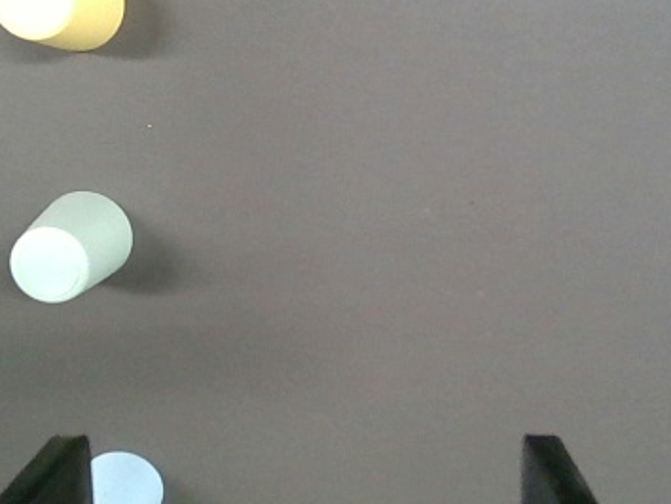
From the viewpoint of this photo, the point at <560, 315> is 63 cm away.
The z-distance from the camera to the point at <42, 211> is 60 cm.
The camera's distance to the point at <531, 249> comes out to 62 cm.
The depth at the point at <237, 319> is 63 cm.
